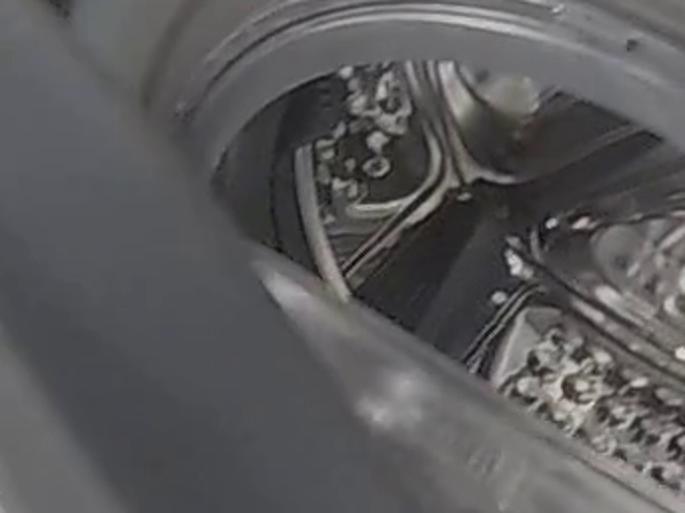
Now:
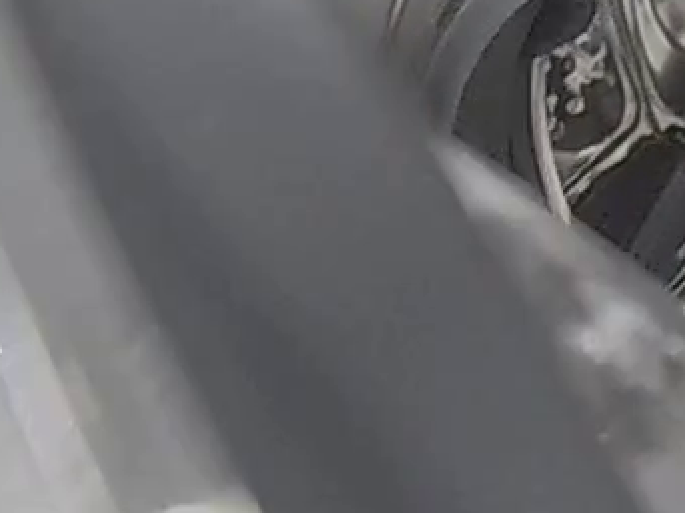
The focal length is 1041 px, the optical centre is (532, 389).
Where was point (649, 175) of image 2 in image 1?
[453, 230]
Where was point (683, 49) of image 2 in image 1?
[485, 102]
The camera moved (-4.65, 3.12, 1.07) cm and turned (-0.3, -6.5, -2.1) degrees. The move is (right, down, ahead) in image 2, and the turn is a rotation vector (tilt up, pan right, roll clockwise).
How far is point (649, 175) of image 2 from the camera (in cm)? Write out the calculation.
In image 1: (453, 230)
Lens distortion: small
Corrected for the turn = (453, 230) rotated by (0.3, 6.5, 2.1) degrees = (577, 224)
Parallax in x = 577 - 649 = -72 px
Pixels from centre = 577 - 532 = 45 px
Depth = (focal length × move right - pixels from centre × move ahead) / parallax = (1041 × (-4.65) - 45 × 1.07) / (-72) = (-4840.65 - 48.15) / (-72) = -4888.8 / (-72) = 67.9 cm
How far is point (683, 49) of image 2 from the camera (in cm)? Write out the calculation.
In image 1: (485, 102)
Lens distortion: too large to triangulate
Estimated depth ≈ 65.5 cm
